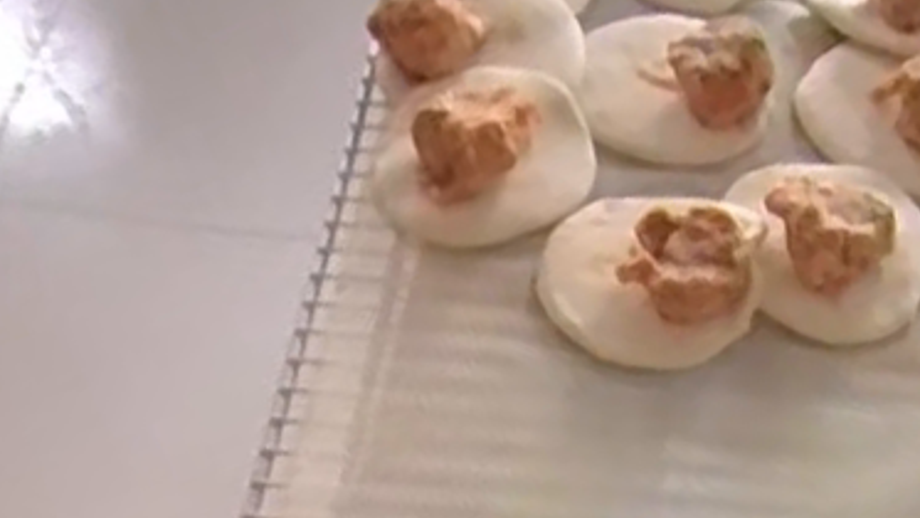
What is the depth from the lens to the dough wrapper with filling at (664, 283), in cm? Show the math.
Opposite edges: (535, 283), (758, 283)
Actual size across the line of sight ≈ 8.6 cm
Apparent size = 758 − 535 = 223 px
Focal length ≈ 1480 px
Depth = focal length × actual size ÷ apparent size = 1480 × 8.6 ÷ 223 = 57.1 cm
